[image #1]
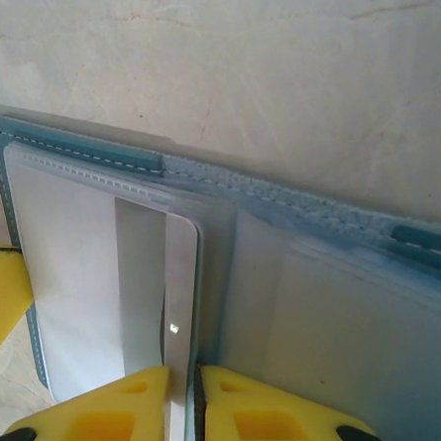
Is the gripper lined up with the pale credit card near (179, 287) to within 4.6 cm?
Yes.
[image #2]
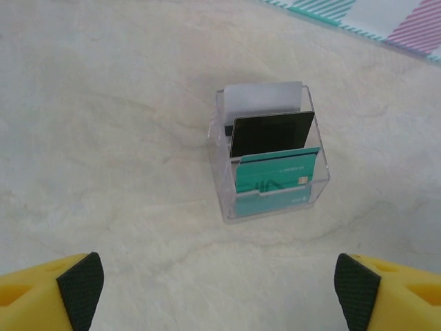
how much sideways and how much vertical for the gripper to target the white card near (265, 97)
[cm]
4.8 cm right, then 1.6 cm up.
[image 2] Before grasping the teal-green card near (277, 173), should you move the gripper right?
Yes.
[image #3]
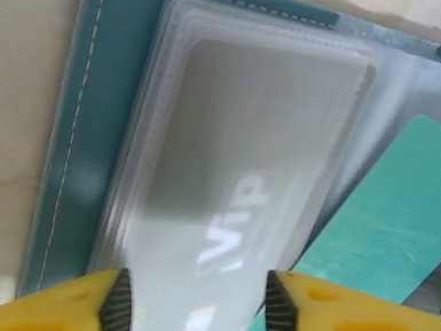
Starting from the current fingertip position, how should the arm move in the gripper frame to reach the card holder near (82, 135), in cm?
2.2 cm left, then 3.4 cm up, then 0.6 cm forward.
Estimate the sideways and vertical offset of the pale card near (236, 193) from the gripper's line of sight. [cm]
0.9 cm right, then 1.4 cm up.
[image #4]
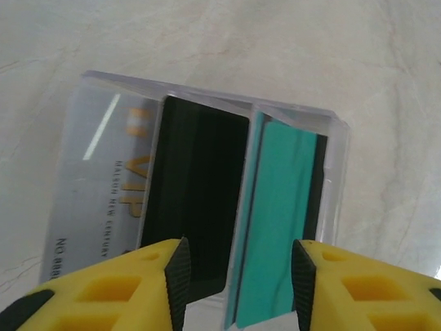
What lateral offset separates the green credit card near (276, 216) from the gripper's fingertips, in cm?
1.6 cm right.
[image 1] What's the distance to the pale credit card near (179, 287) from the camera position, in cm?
8.1 cm.
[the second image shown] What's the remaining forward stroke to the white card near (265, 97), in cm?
20.2 cm.
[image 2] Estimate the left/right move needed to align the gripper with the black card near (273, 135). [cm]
5.6 cm right.
